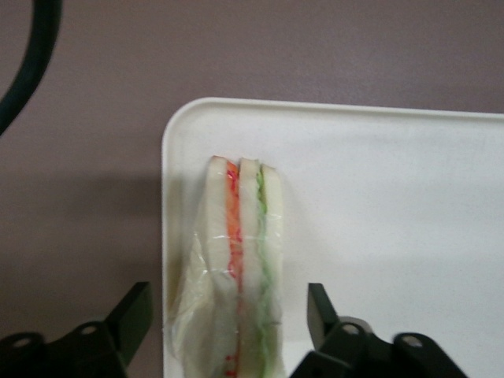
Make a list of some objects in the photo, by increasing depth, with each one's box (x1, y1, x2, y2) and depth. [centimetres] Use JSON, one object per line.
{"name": "wrapped sandwich", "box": [170, 157, 285, 378], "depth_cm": 17.3}
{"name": "white tray", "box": [162, 98, 504, 378], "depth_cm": 23.1}

